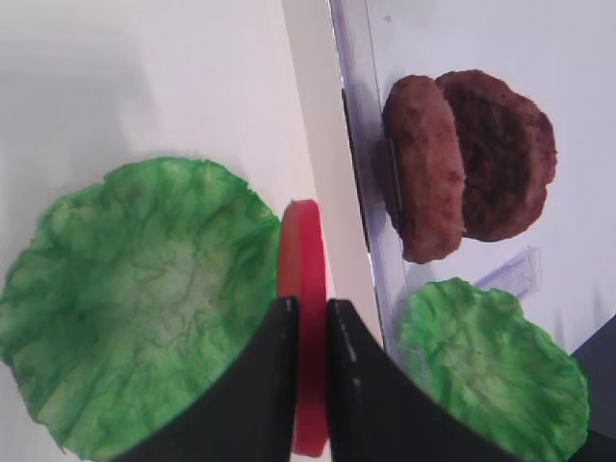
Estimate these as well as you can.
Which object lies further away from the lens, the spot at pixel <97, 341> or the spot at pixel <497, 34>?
the spot at pixel <497, 34>
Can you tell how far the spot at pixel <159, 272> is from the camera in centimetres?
18.6 centimeters
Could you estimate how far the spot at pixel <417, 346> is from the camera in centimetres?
28.8 centimeters
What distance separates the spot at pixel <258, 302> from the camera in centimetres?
21.4 centimeters
